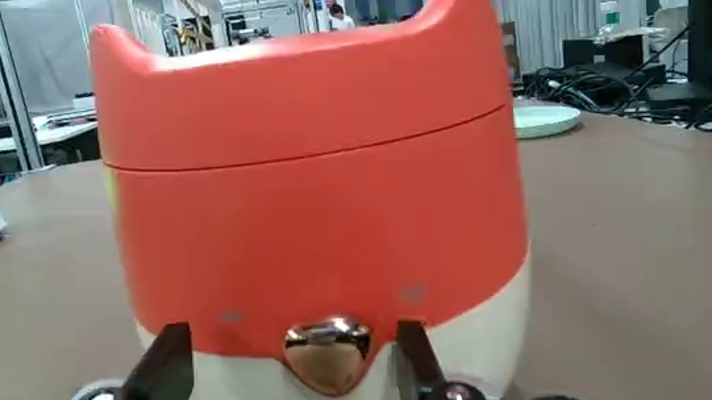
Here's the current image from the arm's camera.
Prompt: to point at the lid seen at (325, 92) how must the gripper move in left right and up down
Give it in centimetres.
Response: right by 0.9 cm and up by 7.4 cm

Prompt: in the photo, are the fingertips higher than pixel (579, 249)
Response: no

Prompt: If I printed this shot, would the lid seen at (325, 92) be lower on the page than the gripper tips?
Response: no

